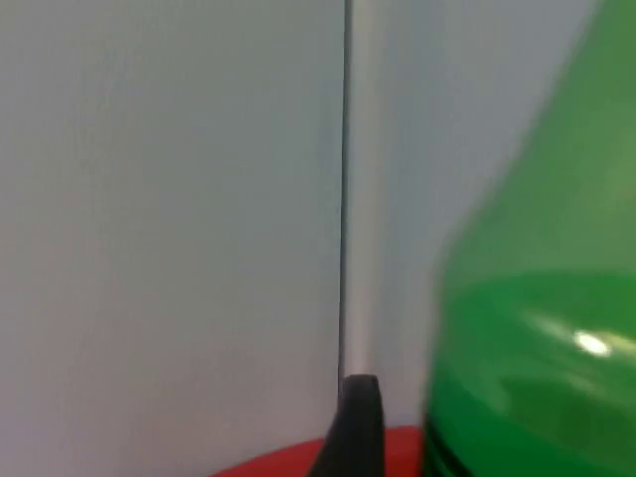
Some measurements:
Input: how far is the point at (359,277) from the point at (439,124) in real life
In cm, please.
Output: 6.7 centimeters.
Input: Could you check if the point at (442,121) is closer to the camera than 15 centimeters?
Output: No.
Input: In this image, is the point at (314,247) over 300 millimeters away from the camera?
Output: No.
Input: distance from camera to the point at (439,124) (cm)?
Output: 23.5 centimeters.
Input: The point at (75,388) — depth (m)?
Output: 0.213 meters.
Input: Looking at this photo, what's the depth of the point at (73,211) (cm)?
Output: 19.6 centimeters.
